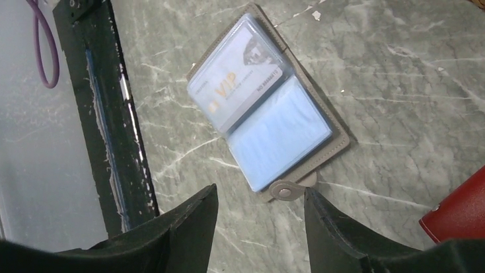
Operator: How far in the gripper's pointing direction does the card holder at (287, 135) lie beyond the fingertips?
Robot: Roughly 9.1 cm
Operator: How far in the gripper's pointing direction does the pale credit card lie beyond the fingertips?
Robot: Roughly 14.4 cm
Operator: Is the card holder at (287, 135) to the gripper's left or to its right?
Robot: Right
